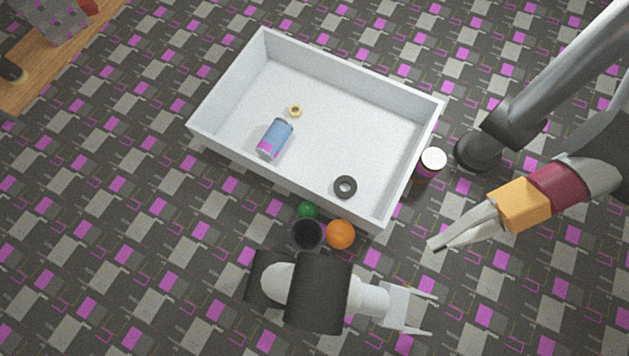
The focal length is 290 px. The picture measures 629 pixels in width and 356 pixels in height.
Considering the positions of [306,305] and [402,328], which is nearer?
[306,305]

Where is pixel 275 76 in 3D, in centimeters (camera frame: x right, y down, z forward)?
(-13.2, -34.7, 100.0)

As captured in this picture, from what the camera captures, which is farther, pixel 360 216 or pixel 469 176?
pixel 469 176

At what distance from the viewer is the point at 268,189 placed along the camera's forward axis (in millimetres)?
870

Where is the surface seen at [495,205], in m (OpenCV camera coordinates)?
(0.262, 0.040, 0.425)

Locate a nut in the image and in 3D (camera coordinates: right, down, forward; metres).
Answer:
(297, 114), at (-0.055, -0.199, 0.924)

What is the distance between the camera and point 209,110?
861 mm

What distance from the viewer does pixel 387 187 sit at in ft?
2.819

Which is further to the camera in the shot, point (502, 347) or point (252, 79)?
point (252, 79)

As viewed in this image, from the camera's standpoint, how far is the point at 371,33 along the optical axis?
1053 mm

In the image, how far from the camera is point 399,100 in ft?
2.905

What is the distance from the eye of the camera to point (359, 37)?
104.9 centimetres

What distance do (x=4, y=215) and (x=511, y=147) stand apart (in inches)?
55.29

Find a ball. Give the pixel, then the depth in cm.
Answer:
[308, 210], 78.8 cm

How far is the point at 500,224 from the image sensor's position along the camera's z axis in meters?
0.457

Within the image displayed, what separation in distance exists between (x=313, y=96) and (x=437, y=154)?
1.428 ft

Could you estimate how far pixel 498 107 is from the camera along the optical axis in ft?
2.243

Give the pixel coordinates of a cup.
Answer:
(305, 234)

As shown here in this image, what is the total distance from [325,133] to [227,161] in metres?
0.315

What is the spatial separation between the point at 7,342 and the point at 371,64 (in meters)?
1.297
